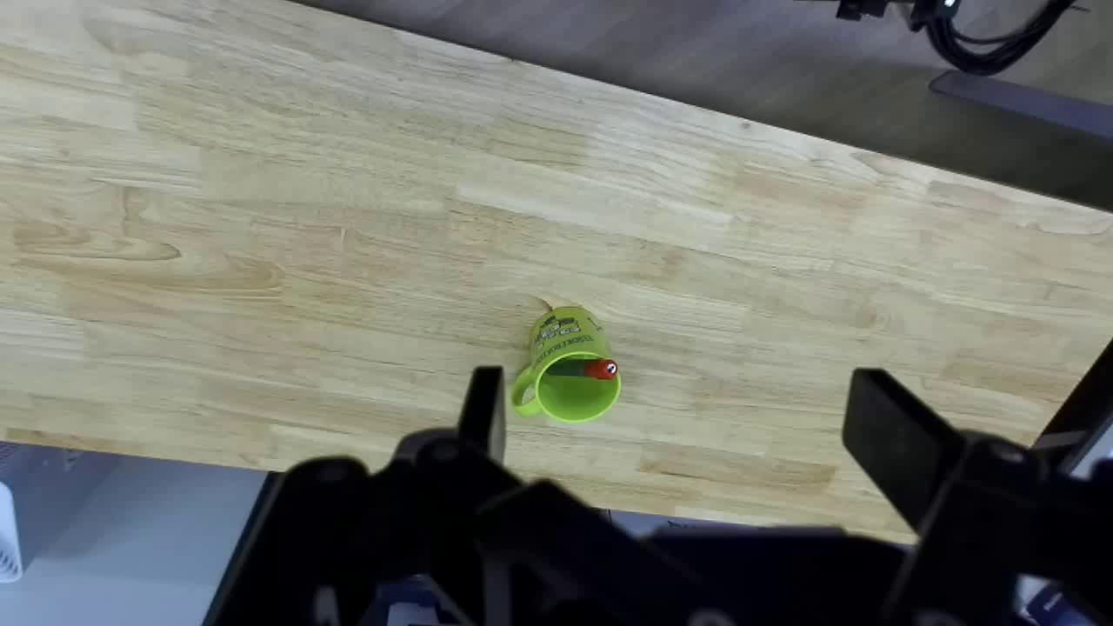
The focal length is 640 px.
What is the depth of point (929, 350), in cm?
76.4
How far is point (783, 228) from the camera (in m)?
0.671
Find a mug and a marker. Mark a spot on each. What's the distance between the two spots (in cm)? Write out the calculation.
Mug: at (574, 398), depth ≈ 66.7 cm
Marker: at (589, 368), depth ≈ 62.6 cm
Gap across the image ≈ 3.8 cm
Depth gap = 66.7 − 62.6 = 4.1 cm
Total distance = √(gap across the image² + depth gap²) = √(3.8² + 4.1²) = 5.6 cm
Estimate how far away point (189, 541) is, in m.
1.284
